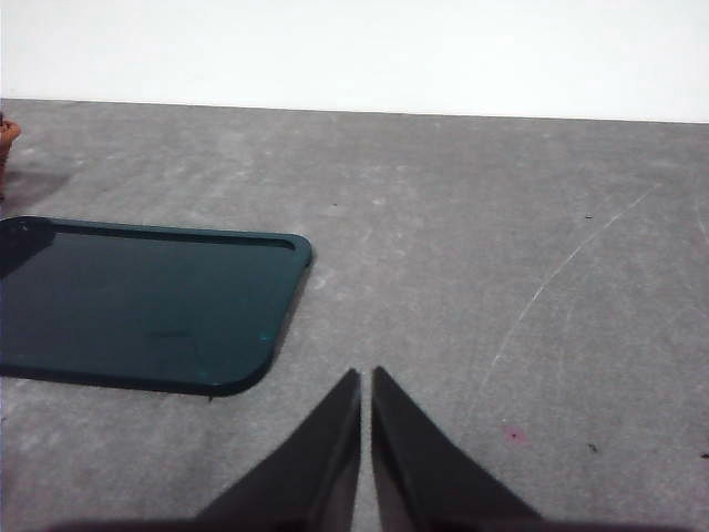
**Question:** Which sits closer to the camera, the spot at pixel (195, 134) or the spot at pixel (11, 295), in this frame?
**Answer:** the spot at pixel (11, 295)

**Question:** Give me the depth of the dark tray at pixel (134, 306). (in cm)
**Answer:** 32.9 cm

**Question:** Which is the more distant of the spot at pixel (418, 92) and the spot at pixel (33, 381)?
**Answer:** the spot at pixel (418, 92)

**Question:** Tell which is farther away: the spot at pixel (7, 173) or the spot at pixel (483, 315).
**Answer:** the spot at pixel (7, 173)

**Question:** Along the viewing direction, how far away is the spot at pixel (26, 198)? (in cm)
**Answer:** 46.9 cm

